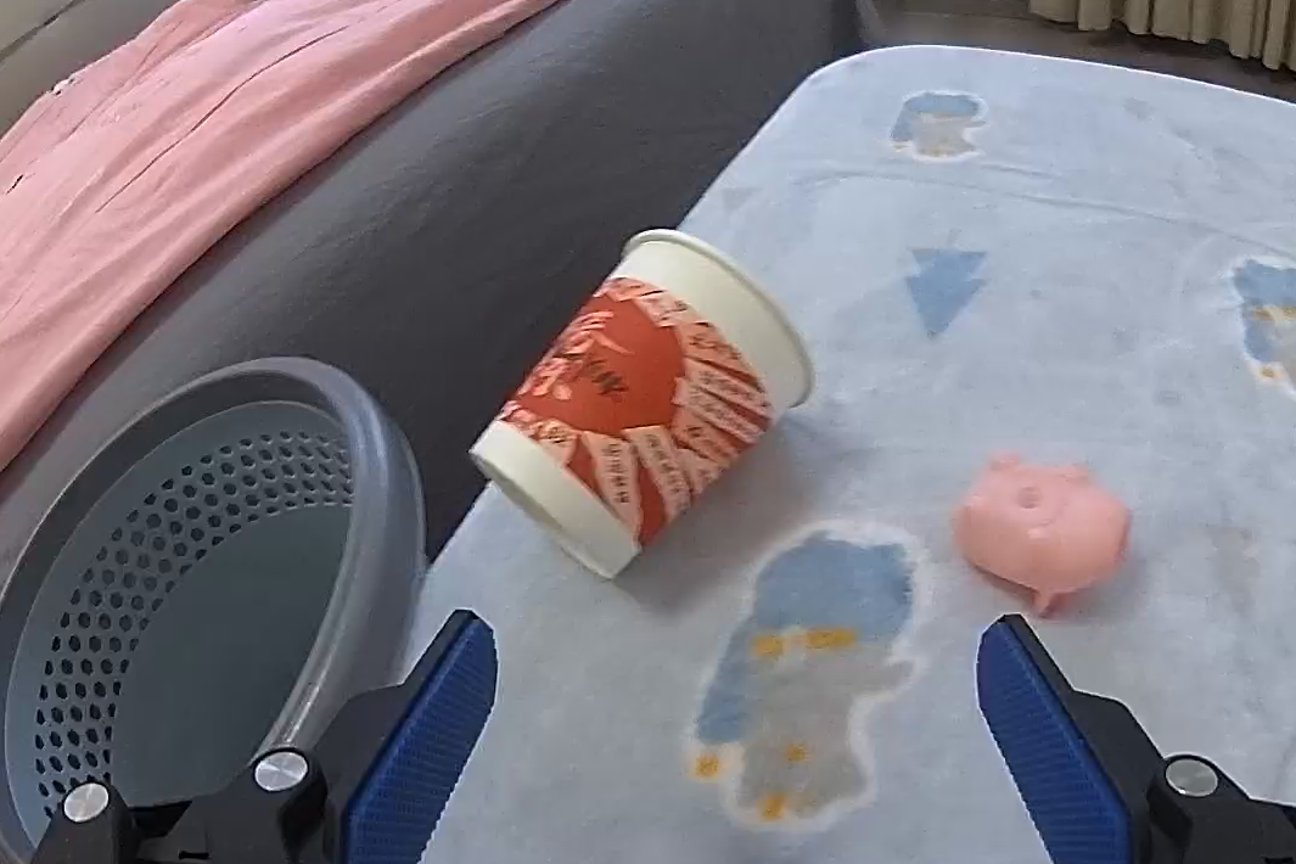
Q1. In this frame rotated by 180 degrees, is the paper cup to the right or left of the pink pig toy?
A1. Right

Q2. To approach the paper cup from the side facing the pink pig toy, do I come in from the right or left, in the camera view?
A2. Right

